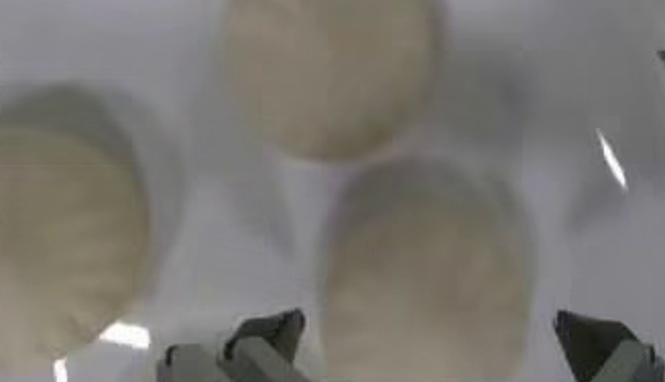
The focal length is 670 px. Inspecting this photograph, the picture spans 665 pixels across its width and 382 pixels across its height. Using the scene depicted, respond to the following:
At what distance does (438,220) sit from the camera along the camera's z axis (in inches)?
10.26

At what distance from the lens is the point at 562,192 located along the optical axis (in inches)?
10.30

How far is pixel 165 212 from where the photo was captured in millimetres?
254

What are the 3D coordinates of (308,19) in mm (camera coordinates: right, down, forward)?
(-9, -65, 253)

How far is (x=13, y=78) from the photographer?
9.51 inches

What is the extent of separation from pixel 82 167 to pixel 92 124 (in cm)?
1.6

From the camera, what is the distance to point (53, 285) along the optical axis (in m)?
0.25

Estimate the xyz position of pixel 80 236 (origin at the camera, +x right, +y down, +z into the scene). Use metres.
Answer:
(-0.090, 0.016, 0.250)

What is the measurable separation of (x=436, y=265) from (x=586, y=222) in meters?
0.06

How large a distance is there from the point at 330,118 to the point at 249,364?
113 mm

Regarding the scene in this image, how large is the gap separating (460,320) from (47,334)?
152mm

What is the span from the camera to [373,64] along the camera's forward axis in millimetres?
256

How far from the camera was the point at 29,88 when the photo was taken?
244 millimetres

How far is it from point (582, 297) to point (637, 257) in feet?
0.09

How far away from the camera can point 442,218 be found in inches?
10.26

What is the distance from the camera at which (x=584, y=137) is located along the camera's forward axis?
0.854 ft

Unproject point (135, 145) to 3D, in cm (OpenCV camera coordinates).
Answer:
(-7.1, -1.7, 25.2)

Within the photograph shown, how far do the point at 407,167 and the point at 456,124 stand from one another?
0.03 metres
